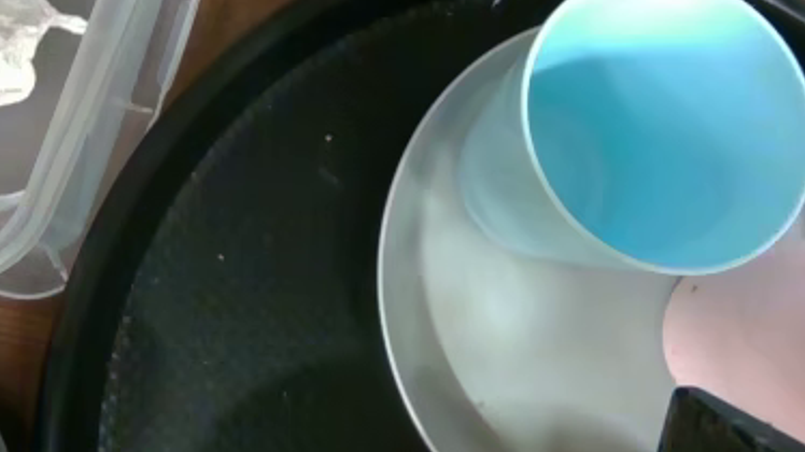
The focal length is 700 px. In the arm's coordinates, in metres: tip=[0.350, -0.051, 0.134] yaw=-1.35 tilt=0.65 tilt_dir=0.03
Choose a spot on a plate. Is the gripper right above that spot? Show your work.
Plate: at (521, 334)
Spot straight below the gripper: (263, 360)
Offset right in the image ≈ 0.090 m
Offset up in the image ≈ 0.009 m
Image right, in the arm's axes = (cos(yaw), sin(yaw)) = (cos(-1.35), sin(-1.35)) = (0.219, -0.976)
Image up, in the arm's axes = (-sin(yaw), cos(yaw)) = (0.976, 0.219)
Move = offset right · image right + offset up · image up = 0.090 · (0.219, -0.976) + 0.009 · (0.976, 0.219) = (0.028, -0.086) m
Target = tip + move = (0.350, -0.051) + (0.028, -0.086) = (0.378, -0.137) m
Length of the move = √(0.028² + (-0.086)²) = 0.090 m
Lined up (within 0.02 m)? 0.090 ≥ 0.02, so no
